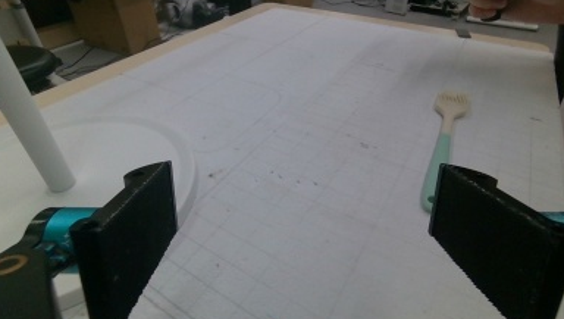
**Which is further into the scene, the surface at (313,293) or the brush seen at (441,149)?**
brush seen at (441,149)

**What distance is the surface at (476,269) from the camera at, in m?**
0.080

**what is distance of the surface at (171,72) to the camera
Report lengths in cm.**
43.2

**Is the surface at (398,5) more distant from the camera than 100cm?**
Yes

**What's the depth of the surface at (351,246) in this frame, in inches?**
8.7

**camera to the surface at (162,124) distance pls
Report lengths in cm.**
32.0

